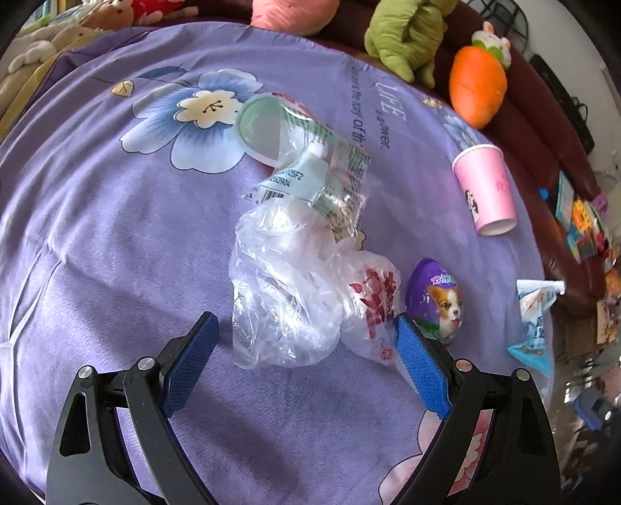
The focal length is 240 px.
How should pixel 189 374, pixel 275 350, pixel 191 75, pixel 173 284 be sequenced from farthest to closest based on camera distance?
pixel 191 75, pixel 173 284, pixel 275 350, pixel 189 374

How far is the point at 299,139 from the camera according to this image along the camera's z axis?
138 mm

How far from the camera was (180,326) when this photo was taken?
0.11 metres

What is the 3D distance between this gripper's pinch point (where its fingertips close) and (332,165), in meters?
0.09

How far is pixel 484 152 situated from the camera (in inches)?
7.34

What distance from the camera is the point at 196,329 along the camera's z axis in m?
0.09

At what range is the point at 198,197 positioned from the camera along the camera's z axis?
143mm

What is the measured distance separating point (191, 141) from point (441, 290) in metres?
0.21

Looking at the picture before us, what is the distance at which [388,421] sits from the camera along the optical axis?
0.12 m

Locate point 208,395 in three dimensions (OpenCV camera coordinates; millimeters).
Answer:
(-48, 73, 99)

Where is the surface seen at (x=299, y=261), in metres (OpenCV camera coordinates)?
(-0.002, 0.004, 0.095)

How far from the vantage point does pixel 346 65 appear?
0.29 metres

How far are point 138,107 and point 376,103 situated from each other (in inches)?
11.19

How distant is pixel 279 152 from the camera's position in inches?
6.15

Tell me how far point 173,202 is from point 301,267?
10.2cm

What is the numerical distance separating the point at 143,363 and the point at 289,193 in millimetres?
107

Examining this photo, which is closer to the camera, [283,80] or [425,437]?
[425,437]

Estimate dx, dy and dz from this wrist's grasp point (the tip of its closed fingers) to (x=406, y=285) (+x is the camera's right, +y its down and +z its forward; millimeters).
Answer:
(74, -11, 29)

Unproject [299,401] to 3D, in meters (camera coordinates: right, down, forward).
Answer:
(-0.002, 0.080, 0.111)

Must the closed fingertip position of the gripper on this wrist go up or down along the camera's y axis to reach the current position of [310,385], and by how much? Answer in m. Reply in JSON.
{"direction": "down", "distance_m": 0.038}

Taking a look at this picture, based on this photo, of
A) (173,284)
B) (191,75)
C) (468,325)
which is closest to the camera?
(173,284)

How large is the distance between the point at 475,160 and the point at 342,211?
0.19 m

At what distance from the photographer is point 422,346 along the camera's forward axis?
80 millimetres

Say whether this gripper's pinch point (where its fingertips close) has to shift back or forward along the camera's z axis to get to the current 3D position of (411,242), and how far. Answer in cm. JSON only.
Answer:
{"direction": "forward", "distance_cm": 4.6}

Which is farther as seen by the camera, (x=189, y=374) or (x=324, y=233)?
(x=324, y=233)

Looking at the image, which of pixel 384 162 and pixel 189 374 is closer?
pixel 189 374

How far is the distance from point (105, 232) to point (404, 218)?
223mm
